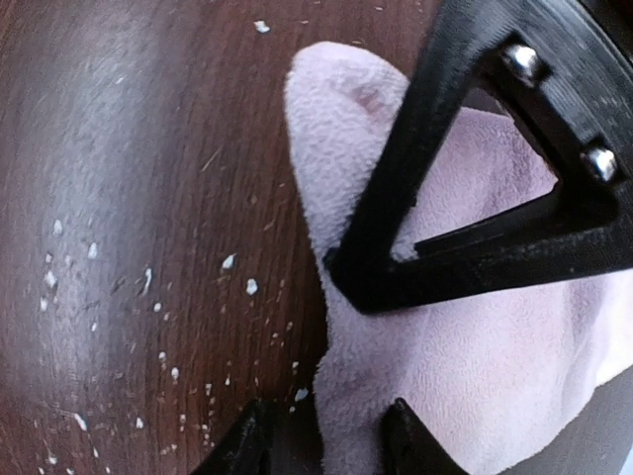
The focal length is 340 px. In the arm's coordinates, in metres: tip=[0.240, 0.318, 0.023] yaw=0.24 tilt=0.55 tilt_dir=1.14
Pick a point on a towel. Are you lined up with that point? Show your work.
Towel: pixel (497, 368)
Spot straight below the gripper: (324, 412)
Error right in the image: about 0.068 m
Error up in the image: about 0.002 m
Image right, in the arm's axes = (cos(yaw), sin(yaw)) = (cos(0.24), sin(0.24)) = (0.971, 0.238)
Image up, in the arm's axes = (-sin(yaw), cos(yaw)) = (-0.238, 0.971)
Move = error right * image right + error up * image up = 0.068 * (0.971, 0.238) + 0.002 * (-0.238, 0.971) = (0.066, 0.018) m
Goal = tip + move = (0.240, 0.318) + (0.066, 0.018) = (0.306, 0.336) m
Distance to move = sqrt(0.066^2 + 0.018^2) = 0.068 m
Lined up (within 0.02 m)? 0.068 >= 0.02, so no
